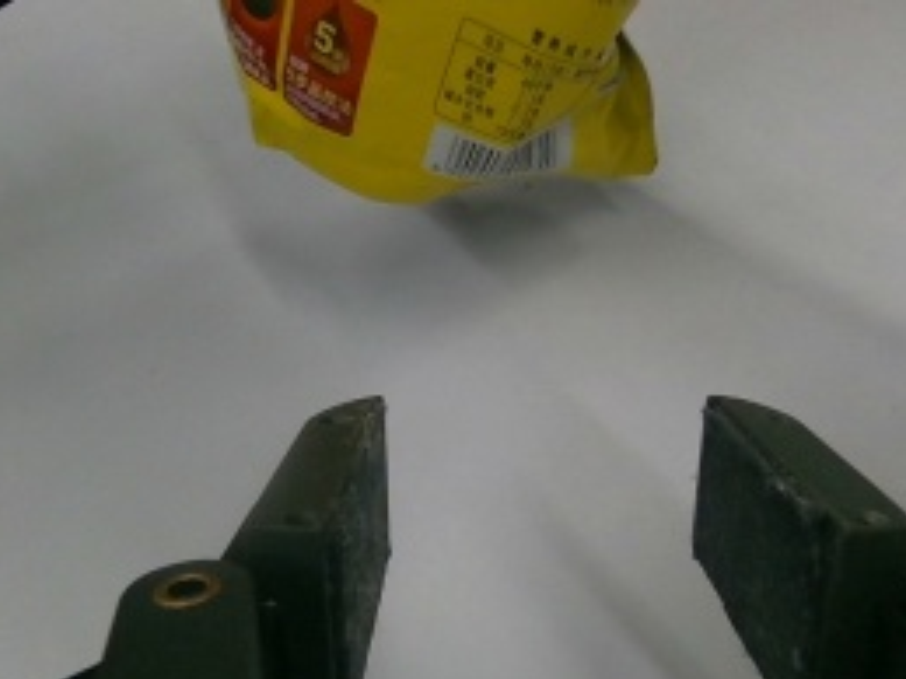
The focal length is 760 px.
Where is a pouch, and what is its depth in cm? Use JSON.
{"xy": [446, 89], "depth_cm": 14.9}
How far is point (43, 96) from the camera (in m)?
0.307
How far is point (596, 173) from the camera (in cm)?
18.8
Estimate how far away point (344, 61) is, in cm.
14.8
